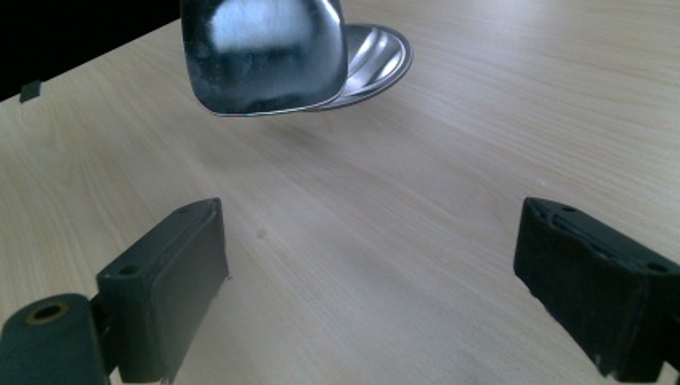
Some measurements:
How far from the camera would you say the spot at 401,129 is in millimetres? 242 mm
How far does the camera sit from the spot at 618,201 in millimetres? 176 mm
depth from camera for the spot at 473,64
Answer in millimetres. 279 mm
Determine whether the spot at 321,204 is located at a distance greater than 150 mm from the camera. Yes
